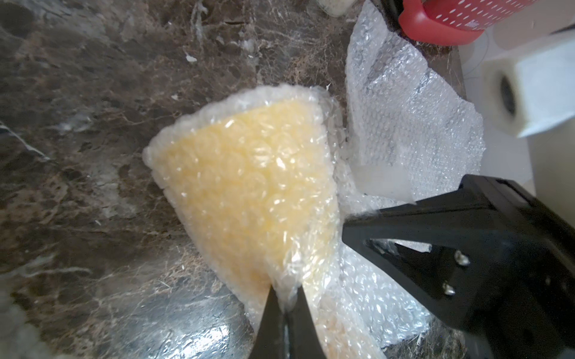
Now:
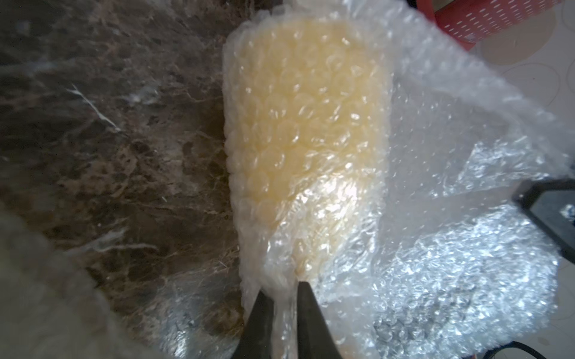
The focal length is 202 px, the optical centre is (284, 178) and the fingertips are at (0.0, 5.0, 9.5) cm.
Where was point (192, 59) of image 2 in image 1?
[129, 82]
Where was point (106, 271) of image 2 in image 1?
[34, 295]
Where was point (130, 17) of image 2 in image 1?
[60, 49]
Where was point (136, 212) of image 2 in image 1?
[67, 236]
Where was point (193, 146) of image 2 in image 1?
[130, 168]
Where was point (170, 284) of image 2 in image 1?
[105, 306]
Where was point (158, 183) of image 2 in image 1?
[91, 207]
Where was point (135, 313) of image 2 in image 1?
[66, 335]
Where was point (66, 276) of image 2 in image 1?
out of view
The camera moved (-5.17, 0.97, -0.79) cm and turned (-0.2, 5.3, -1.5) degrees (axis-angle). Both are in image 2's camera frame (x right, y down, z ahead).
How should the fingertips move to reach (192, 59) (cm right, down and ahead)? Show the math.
Match in image 1: (129, 82)
Lens distortion: small
Corrected for the turn = (129, 82) rotated by (0.2, -5.3, 1.5) degrees = (100, 69)
Disparity in x = 100 − 192 = -92 px
Pixels from centre = 100 − 284 = -184 px
Depth = (focal length × move right − pixels from centre × move ahead) ÷ disparity = (202 × (-5.17) − (-184) × (-0.79)) ÷ (-92) = (-1044.34 − 145.36) ÷ (-92) = -1189.7 ÷ (-92) = 12.9 cm
Right of the camera ≈ -5.8 cm
Down from the camera ≈ -7.2 cm
Offset = (right, down, depth) − fingertips = (-5.8, -7.2, 12.9) − (0.0, 5.0, 9.5) = (-5.8, -12.2, 3.4) cm
If I closed now, would that point be between the fingertips? no
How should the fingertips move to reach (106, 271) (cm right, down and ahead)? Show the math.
Match in image 1: (34, 295)
Lens distortion: small
Corrected for the turn = (34, 295) rotated by (0.2, -5.3, 1.5) degrees = (-23, 302)
Disparity in x = -23 − 106 = -129 px
Pixels from centre = -23 − 284 = -307 px
Depth = (focal length × move right − pixels from centre × move ahead) ÷ disparity = (202 × (-5.17) − (-307) × (-0.79)) ÷ (-129) = (-1044.34 − 242.53) ÷ (-129) = -1286.87 ÷ (-129) = 10.0 cm
Right of the camera ≈ -8.9 cm
Down from the camera ≈ 4.3 cm
Offset = (right, down, depth) − fingertips = (-8.9, 4.3, 10.0) − (0.0, 5.0, 9.5) = (-8.9, -0.7, 0.5) cm
If I closed now, would that point be between the fingertips? no
